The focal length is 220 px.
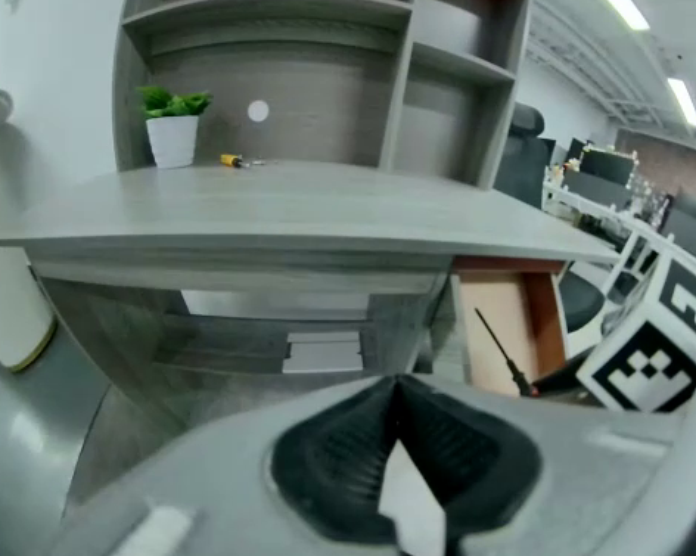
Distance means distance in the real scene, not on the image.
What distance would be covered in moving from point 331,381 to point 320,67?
2.403ft

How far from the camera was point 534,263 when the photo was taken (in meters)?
0.23

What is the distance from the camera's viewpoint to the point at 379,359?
547mm

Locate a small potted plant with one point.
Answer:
(174,127)

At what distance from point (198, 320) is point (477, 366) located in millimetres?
674

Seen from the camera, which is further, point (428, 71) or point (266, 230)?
point (428, 71)

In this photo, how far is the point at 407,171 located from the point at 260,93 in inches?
15.63

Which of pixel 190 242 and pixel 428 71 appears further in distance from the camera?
pixel 428 71

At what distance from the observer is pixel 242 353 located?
55.1 cm

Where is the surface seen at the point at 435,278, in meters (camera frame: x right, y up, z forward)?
(0.096, -0.001, 0.232)

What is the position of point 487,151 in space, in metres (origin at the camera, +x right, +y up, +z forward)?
(0.329, 0.311, 0.424)

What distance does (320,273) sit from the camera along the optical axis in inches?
8.37

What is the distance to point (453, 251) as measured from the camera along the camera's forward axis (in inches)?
6.31

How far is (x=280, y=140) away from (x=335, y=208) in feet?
1.34

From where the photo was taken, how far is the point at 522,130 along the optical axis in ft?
2.21

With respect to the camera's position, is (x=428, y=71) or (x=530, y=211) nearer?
(x=530, y=211)

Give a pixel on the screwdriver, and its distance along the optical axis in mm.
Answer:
(519,375), 181 mm

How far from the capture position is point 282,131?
460mm

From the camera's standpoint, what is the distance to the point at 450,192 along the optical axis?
0.33 meters
